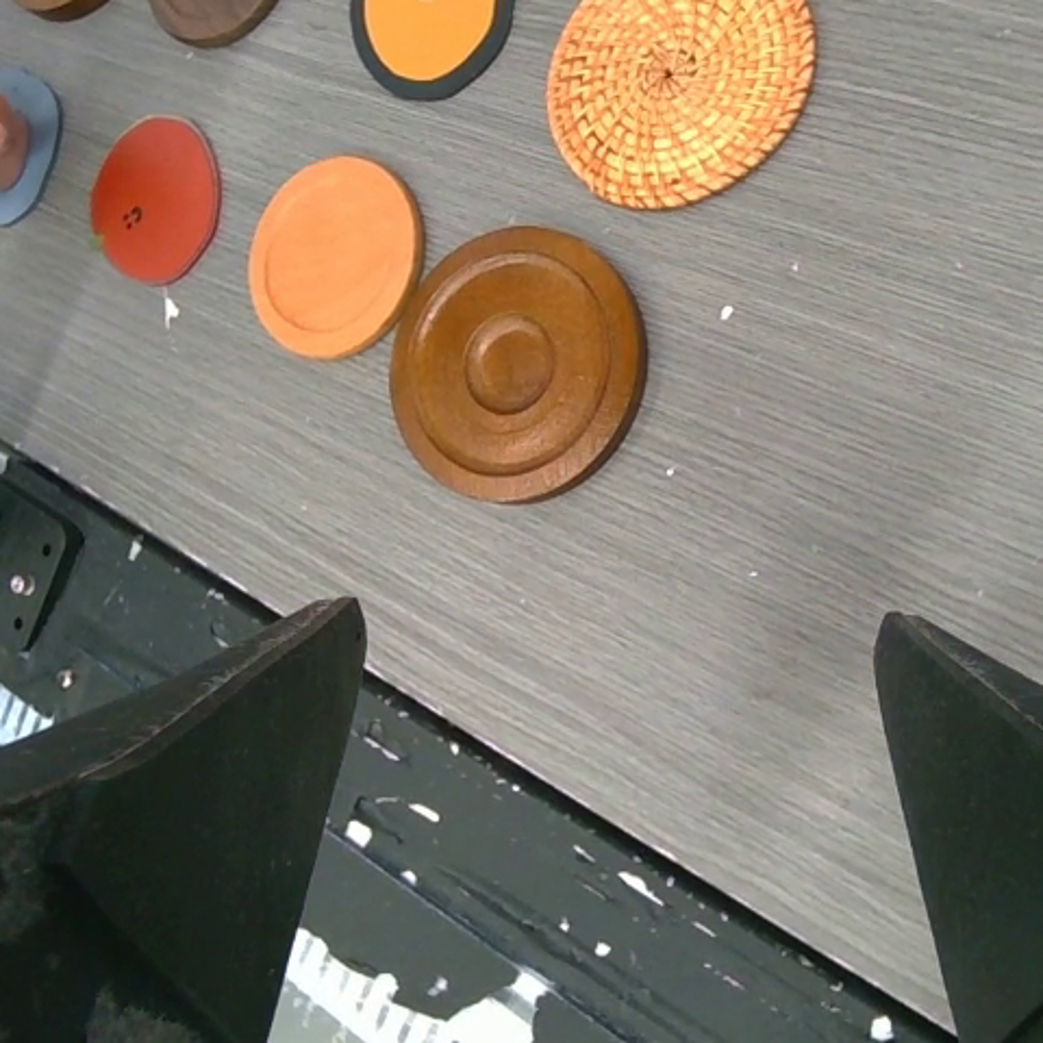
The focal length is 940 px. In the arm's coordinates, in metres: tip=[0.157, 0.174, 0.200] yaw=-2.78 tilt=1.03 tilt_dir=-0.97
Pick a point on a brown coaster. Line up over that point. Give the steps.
Brown coaster: at (518, 374)
Spot straight below the gripper: (829, 627)
Offset right in the picture ≈ -0.118 m
Offset up in the picture ≈ 0.098 m
Picture right, in the arm's axes = (cos(yaw), sin(yaw)) = (cos(-2.78), sin(-2.78)) = (-0.935, -0.354)
Picture up, in the arm's axes = (-sin(yaw), cos(yaw)) = (0.354, -0.935)
Move = offset right × picture right + offset up × picture up = -0.118 × (-0.935, -0.354) + 0.098 × (0.354, -0.935) = (0.145, -0.050) m
New position = tip + move = (0.157, 0.174) + (0.145, -0.050) = (0.302, 0.124) m
Length of the move = √(0.145² + (-0.050)²) = 0.153 m
Lined up to begin with (within 0.02 m)? 0.153 ≥ 0.02, so no
